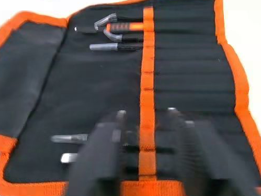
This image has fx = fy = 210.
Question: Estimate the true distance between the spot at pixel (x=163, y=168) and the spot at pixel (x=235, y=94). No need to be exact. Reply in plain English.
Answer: Straight line: 68 mm.

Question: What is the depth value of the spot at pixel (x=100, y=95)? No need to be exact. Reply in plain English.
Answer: The spot at pixel (x=100, y=95) sits about 146 mm away.

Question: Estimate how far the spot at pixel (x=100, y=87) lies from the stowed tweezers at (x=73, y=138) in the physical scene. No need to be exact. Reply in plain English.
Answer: That's roughly 45 mm.

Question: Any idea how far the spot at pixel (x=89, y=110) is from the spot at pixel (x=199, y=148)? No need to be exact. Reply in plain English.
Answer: Roughly 88 mm in a straight line.

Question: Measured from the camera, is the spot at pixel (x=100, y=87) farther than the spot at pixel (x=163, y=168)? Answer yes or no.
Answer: yes

